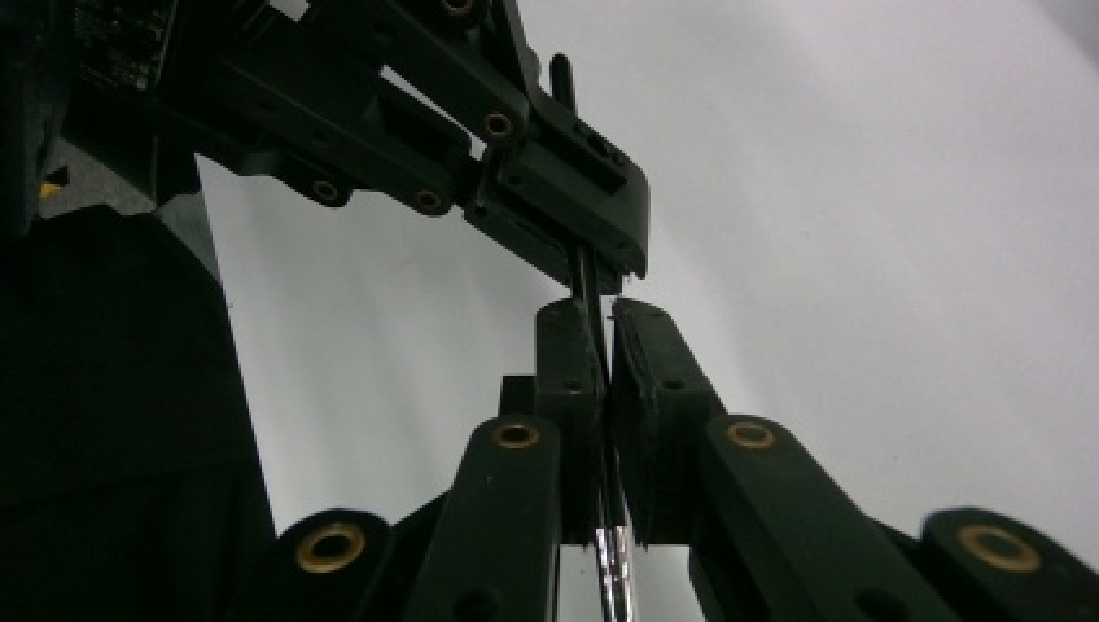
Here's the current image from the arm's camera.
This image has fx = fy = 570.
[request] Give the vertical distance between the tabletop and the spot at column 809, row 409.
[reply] ~0.0 centimeters
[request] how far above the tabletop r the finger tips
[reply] ~6.5 centimeters
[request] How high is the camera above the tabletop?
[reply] ~17.5 centimeters
